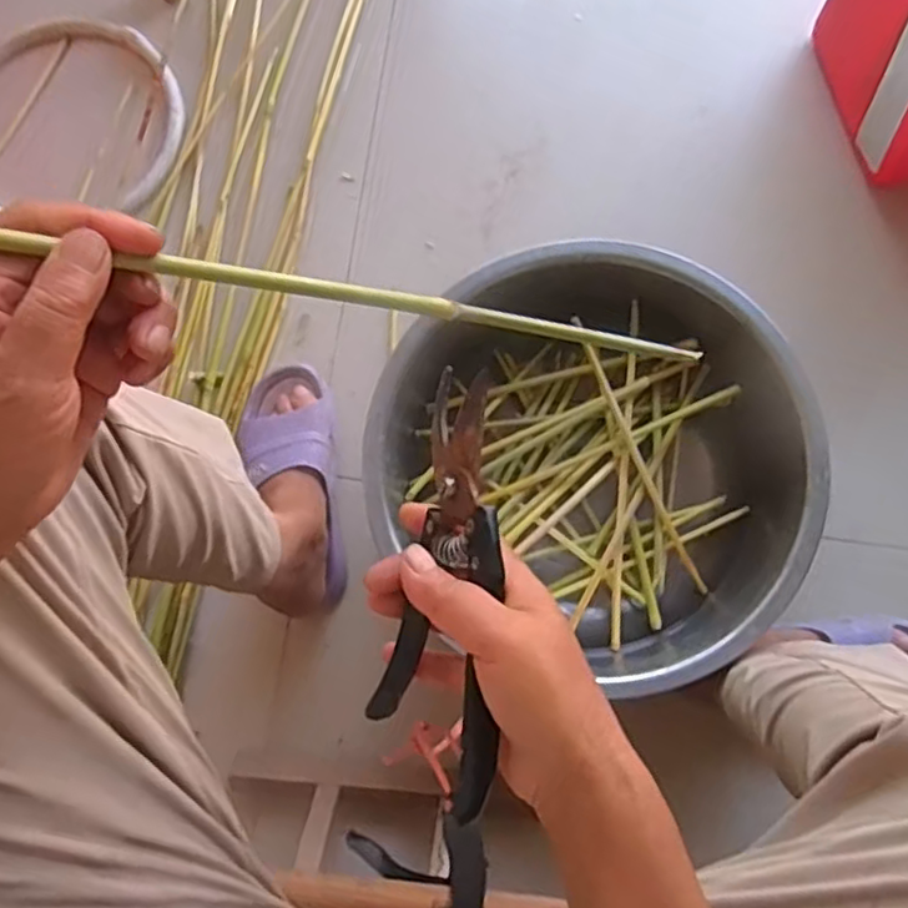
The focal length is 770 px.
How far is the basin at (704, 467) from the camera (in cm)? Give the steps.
Edge pixels: (361, 461), (829, 461)
True span across the line of sight ≈ 43.4 cm
Apparent span = 829 - 361 = 468 px
Depth = focal length * true span / apparent span = 770 * 43.4 / 468 = 71.4 cm
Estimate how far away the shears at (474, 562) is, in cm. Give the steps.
Edge pixels: (480, 374), (462, 824)
True span across the line of sight ≈ 20.3 cm
Apparent span = sqrt((480 - 462)^2 + (824 - 374)^2) = 450 px
Depth = focal length * true span / apparent span = 770 * 20.3 / 450 = 34.7 cm
